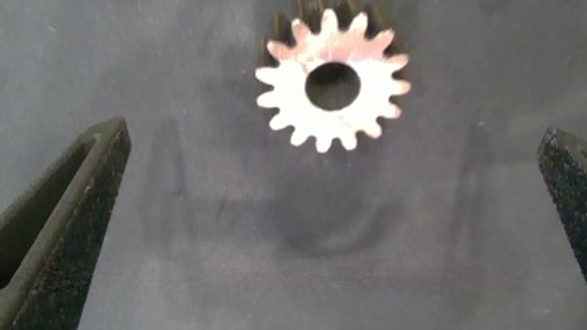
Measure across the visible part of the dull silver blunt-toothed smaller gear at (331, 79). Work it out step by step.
Physical size ≈ 3.9 cm
Edges: (284, 36), (378, 122)
Size in pixels = √((378 − 284)² + (122 − 36)²) = 127 px
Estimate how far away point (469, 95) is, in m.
0.171
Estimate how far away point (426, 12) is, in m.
0.156
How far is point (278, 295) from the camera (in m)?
0.221
